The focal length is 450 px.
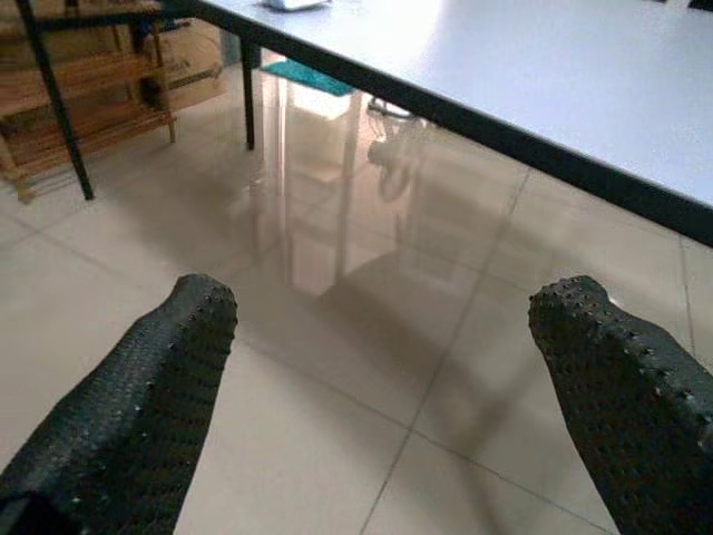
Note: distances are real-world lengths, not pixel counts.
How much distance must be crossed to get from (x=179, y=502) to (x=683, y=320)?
132.8 cm

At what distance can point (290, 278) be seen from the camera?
1112mm

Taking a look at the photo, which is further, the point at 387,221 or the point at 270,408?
the point at 387,221

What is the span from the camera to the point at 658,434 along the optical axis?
63 millimetres

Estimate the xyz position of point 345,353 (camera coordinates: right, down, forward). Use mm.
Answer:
(-19, 197, 953)

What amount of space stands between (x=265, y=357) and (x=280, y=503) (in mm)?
286

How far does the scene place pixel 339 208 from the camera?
4.425ft

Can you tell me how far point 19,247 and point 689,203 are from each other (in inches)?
52.03

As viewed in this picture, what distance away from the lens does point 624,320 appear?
8.2 cm

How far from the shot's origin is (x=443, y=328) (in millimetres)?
1029

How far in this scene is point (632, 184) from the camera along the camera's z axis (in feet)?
0.814

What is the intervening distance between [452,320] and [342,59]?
2.563 ft

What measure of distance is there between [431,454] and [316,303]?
41.3 centimetres

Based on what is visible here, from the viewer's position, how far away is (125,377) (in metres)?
0.066

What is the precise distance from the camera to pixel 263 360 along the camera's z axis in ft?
3.033

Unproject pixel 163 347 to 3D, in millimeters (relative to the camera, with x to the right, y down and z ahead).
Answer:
(-30, 14, 71)

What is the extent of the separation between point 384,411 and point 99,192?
1.028 meters

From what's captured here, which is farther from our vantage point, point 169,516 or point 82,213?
point 82,213

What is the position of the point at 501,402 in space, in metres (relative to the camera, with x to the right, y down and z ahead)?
(0.291, 0.283, 0.897)

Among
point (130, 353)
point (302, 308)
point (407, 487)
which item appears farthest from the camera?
point (302, 308)

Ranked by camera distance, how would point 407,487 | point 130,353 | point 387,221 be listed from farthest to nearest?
1. point 387,221
2. point 407,487
3. point 130,353

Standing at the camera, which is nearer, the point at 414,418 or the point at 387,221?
the point at 414,418

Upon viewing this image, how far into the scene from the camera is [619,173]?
252 mm
